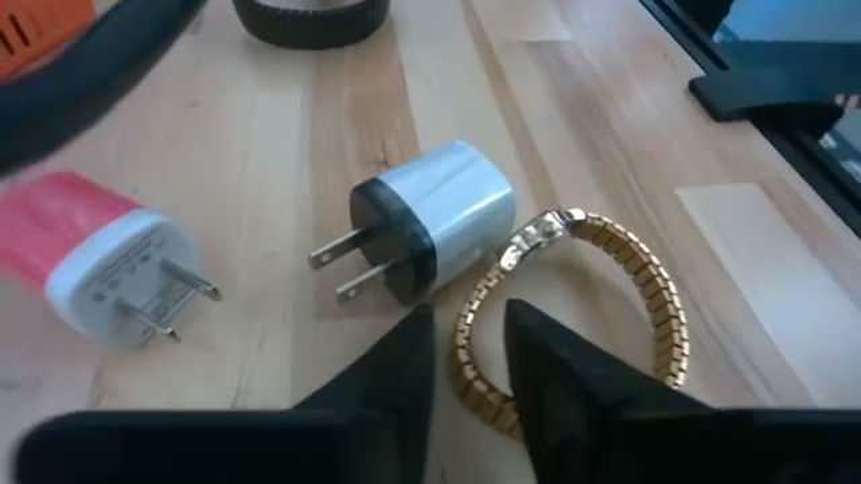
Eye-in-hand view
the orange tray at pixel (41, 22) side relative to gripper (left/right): Left.
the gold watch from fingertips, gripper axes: Right: 1.1 inches / up: 0.9 inches / forward: 0.1 inches.
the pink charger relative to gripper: Left: 3.0 inches / up: 1.0 inches / back: 0.7 inches.
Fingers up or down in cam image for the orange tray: Up.
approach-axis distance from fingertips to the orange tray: 3.5 inches.
